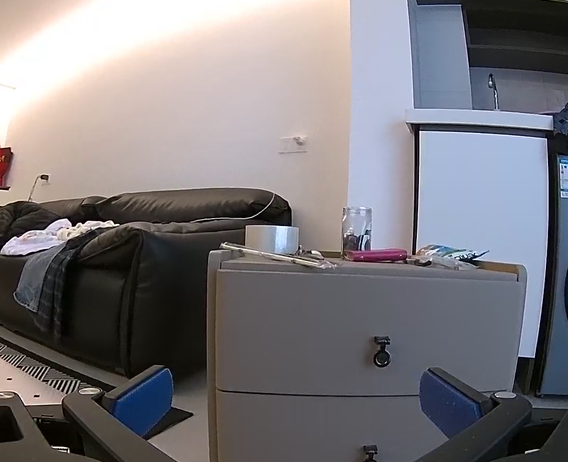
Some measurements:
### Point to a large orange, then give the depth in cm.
I can't tell, because I don't see any large orange.

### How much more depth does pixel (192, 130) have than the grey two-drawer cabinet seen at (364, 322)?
194.8 centimetres.

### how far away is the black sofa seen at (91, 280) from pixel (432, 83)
160.3 centimetres.

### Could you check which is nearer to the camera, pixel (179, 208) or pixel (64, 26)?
Pixel (179, 208).

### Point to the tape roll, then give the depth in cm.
(272, 239), 65.7 centimetres

